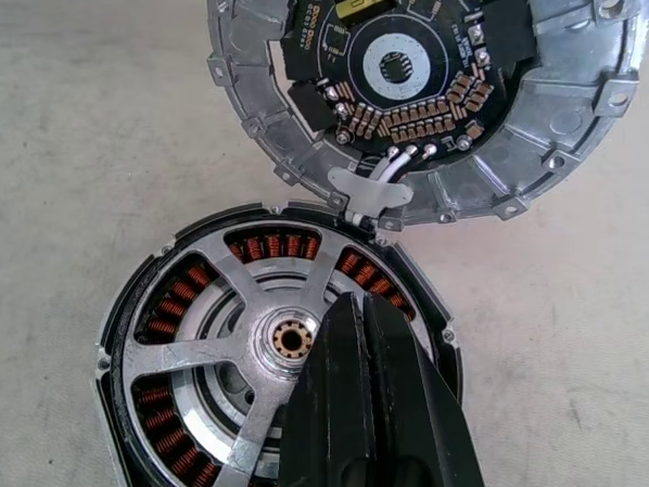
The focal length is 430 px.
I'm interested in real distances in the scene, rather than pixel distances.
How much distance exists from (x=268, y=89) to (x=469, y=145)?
4.6 cm

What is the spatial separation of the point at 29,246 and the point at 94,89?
0.075m

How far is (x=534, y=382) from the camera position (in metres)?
0.125

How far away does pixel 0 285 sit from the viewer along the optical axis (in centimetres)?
12.1

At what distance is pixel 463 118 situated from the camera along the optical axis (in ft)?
0.294

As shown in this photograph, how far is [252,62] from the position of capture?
9.4cm

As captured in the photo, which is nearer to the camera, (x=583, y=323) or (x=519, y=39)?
(x=519, y=39)

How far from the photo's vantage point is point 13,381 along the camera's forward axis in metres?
0.108

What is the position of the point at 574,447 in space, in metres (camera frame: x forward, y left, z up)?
(0.116, -0.068, -0.055)

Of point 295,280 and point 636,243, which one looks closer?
point 295,280

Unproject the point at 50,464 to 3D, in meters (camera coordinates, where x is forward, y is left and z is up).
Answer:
(0.099, 0.065, -0.053)

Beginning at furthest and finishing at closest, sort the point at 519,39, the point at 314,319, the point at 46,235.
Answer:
the point at 46,235
the point at 314,319
the point at 519,39

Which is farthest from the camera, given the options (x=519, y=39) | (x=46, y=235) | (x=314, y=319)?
(x=46, y=235)

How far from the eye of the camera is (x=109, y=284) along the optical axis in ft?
0.412

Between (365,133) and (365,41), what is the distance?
0.020 metres

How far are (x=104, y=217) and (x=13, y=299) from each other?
3.6 centimetres

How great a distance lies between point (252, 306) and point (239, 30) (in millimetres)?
60

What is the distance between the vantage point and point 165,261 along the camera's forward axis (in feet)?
0.334

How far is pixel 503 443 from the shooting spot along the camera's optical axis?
0.376ft

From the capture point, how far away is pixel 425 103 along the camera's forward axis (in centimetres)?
9.0

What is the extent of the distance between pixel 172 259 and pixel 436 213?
0.064m

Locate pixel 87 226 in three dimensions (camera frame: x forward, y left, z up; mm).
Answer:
(136, 77, 6)
